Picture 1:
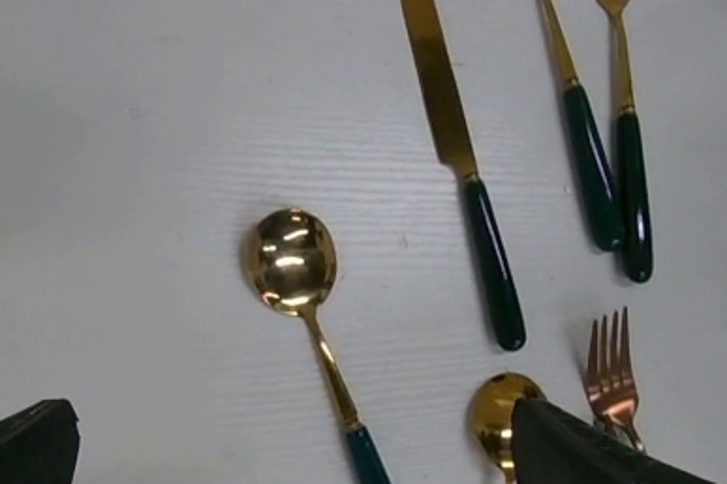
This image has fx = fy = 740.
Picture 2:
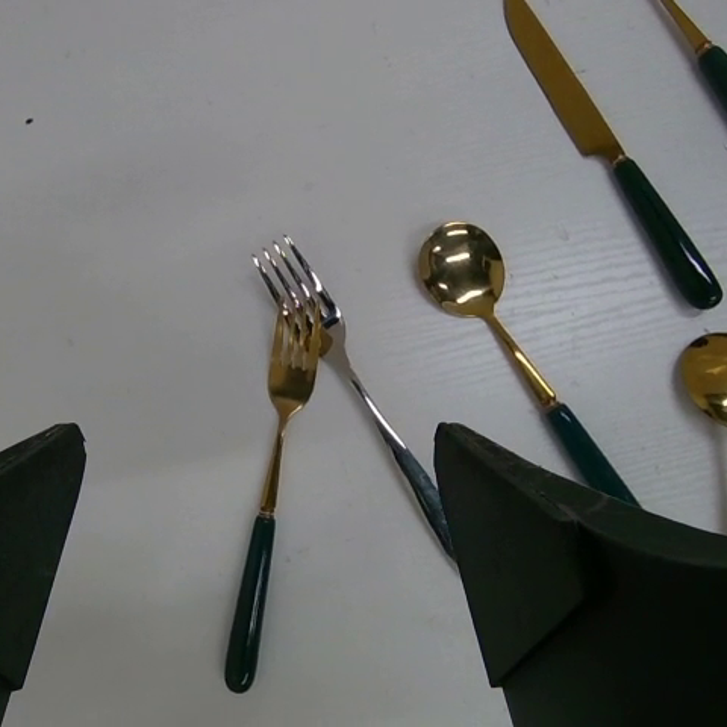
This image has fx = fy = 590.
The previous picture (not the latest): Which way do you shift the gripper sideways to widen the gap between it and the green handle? Left.
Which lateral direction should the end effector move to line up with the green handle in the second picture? Right.
